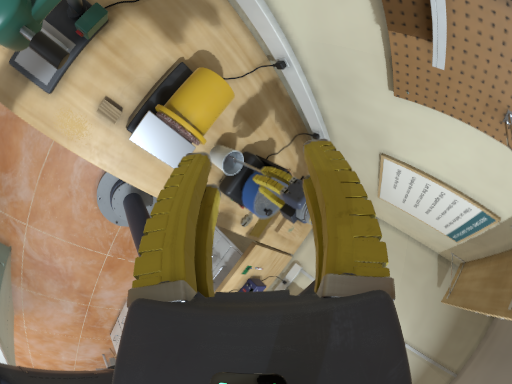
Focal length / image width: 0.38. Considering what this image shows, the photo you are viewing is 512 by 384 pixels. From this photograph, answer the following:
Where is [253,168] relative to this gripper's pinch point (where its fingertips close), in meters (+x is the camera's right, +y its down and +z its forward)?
(-0.009, -0.051, 0.395)

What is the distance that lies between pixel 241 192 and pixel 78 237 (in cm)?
142.0

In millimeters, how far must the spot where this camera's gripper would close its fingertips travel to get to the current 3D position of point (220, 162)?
451

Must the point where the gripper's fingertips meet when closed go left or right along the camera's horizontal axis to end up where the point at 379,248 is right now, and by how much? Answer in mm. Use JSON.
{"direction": "right", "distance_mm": 43}

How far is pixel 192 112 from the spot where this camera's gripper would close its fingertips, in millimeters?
294

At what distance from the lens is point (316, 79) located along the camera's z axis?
562 mm

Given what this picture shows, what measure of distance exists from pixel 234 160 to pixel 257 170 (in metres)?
0.10

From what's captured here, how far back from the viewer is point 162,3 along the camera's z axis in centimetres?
29.8

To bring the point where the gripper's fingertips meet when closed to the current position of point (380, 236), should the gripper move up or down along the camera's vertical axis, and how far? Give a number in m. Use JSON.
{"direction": "down", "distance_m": 0.031}

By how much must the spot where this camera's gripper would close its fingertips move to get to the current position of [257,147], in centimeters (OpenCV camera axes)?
(0.4, -16.3, 61.9)

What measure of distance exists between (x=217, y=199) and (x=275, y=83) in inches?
26.78

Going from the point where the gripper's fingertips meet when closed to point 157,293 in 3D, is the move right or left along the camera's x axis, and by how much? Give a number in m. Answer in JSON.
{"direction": "left", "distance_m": 0.036}

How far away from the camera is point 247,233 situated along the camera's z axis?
97.4 centimetres

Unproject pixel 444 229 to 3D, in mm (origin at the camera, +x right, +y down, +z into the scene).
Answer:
(971, 193, 667)

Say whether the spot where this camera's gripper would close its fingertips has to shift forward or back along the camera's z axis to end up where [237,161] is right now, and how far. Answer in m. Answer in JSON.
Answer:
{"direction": "forward", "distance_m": 0.441}

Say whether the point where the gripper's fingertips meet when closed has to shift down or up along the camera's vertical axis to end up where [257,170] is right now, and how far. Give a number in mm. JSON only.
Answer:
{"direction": "up", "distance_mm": 45}

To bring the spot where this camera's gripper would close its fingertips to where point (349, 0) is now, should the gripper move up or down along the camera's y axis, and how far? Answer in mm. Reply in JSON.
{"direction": "up", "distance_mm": 386}

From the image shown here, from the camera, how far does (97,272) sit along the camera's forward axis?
4.131ft

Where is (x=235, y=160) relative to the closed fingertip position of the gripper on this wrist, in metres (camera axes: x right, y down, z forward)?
(-0.065, -0.083, 0.447)

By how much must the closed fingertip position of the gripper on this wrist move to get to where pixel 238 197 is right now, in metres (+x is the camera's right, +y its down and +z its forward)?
(-0.065, 0.034, 0.559)
